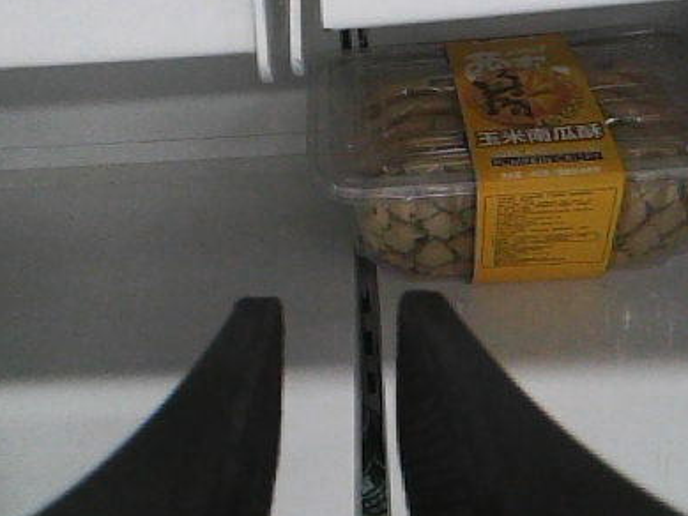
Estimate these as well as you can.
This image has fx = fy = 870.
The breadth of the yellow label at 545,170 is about 7.4 cm.
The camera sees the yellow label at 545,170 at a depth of 43.5 cm.
